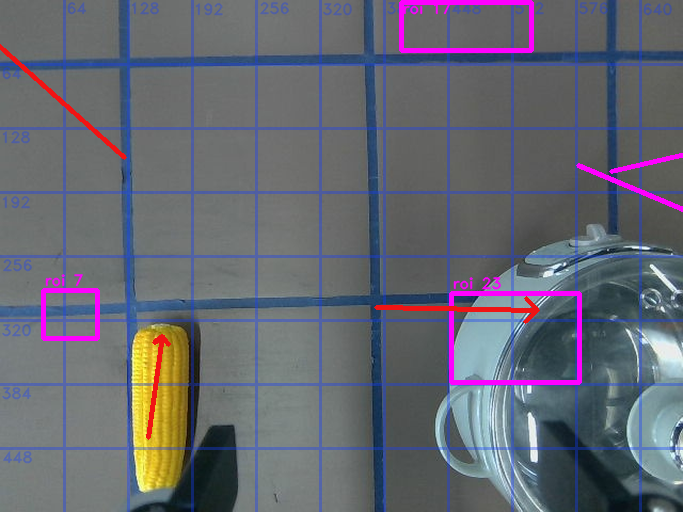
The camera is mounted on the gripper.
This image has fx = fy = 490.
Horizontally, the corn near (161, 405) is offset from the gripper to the left.
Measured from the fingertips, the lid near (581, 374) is 33.6 centimetres away.
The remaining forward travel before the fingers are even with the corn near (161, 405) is 27.2 centimetres.
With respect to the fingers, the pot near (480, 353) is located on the right.
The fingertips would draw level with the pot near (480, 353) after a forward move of 22.8 centimetres.
